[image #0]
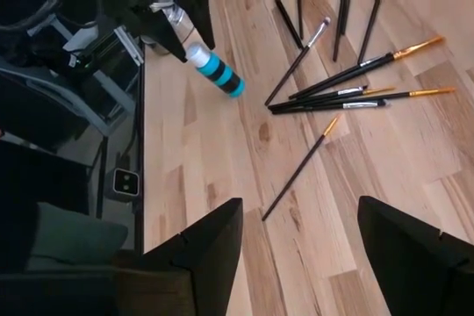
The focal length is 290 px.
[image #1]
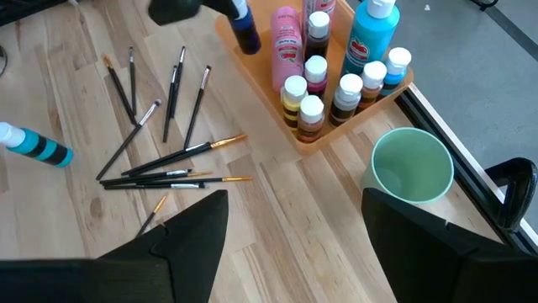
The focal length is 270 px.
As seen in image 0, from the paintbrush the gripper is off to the left.
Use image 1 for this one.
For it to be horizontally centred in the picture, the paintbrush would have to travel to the right.
